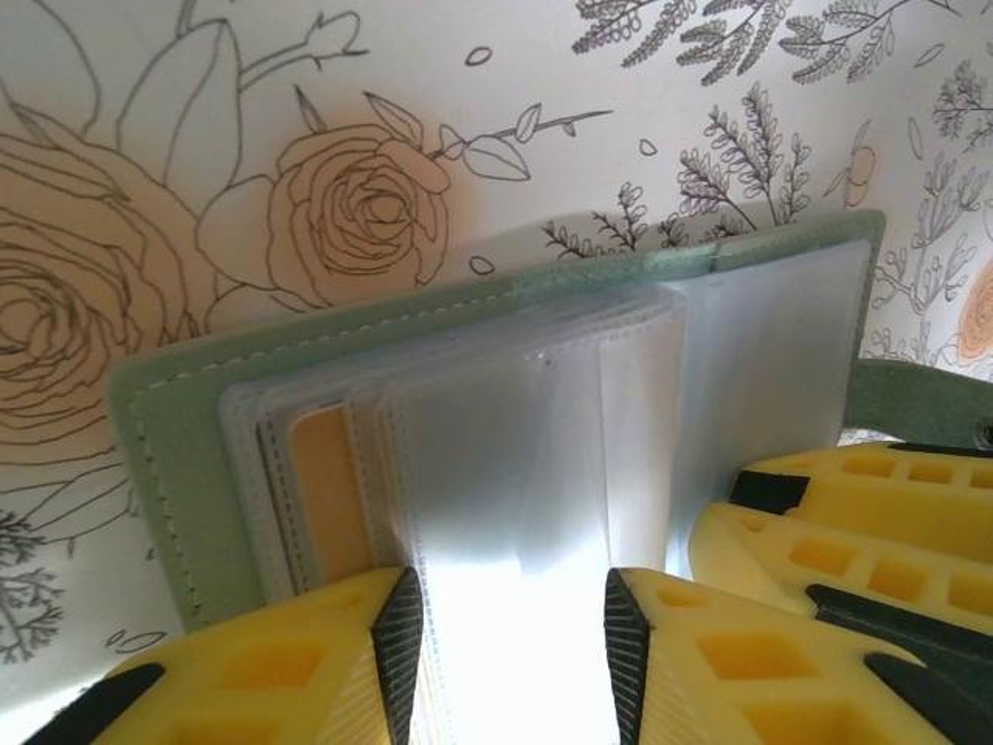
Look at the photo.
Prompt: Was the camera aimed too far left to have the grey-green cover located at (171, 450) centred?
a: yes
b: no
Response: b

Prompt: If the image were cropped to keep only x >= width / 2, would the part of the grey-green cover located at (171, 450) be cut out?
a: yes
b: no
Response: a

